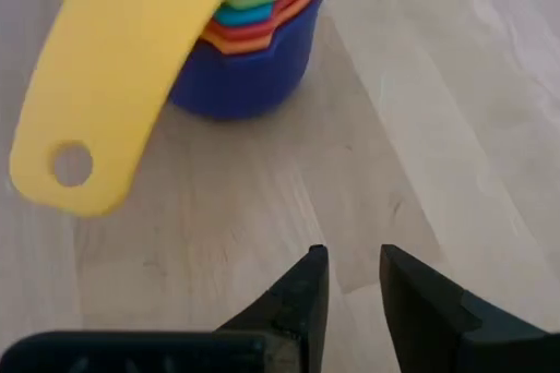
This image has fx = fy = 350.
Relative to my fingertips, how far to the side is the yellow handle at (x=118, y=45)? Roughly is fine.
6 centimetres left
